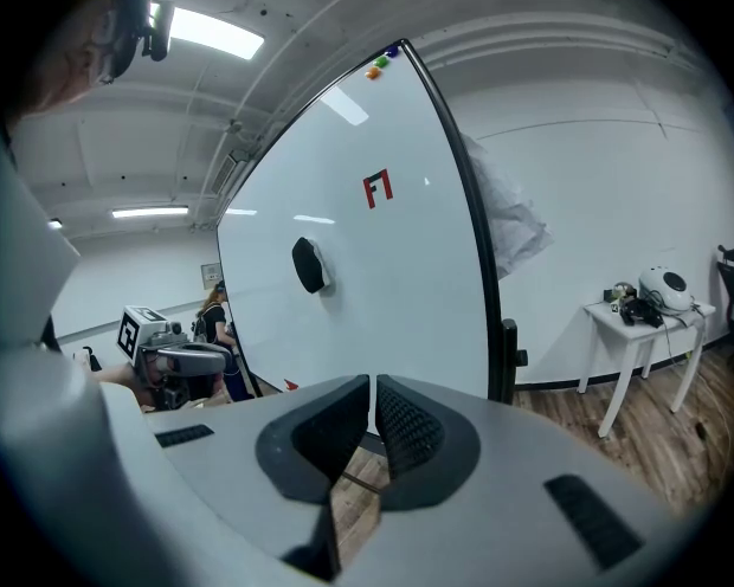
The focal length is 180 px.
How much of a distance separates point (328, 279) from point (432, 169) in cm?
28.1

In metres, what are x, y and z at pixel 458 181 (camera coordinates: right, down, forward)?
(0.129, -0.158, 0.211)

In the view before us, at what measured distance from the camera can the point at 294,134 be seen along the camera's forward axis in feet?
1.21

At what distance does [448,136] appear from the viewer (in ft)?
0.65

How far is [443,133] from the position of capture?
0.20 m

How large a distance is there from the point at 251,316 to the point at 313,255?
0.56m

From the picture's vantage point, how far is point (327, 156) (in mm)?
325

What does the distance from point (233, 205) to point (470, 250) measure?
937 millimetres

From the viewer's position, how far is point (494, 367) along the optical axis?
22.5 centimetres

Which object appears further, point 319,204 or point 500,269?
point 319,204

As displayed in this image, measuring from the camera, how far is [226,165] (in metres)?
1.73

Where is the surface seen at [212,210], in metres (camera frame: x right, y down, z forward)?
(-3.263, -1.746, 2.867)

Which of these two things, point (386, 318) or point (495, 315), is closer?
point (495, 315)

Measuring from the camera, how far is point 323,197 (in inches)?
13.78

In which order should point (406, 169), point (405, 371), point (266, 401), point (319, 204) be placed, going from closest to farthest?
point (266, 401)
point (406, 169)
point (405, 371)
point (319, 204)

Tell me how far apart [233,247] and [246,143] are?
2.23m

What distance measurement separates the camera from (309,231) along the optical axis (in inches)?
15.47

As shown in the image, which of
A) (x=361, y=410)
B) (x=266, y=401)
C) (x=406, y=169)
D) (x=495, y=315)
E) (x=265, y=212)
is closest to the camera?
(x=266, y=401)

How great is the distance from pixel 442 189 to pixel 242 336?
109.2cm

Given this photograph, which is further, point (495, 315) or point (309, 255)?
point (309, 255)

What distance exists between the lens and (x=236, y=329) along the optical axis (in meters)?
0.91

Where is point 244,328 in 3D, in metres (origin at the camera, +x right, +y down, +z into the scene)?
(-0.628, 0.180, 0.806)

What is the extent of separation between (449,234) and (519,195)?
0.12 metres
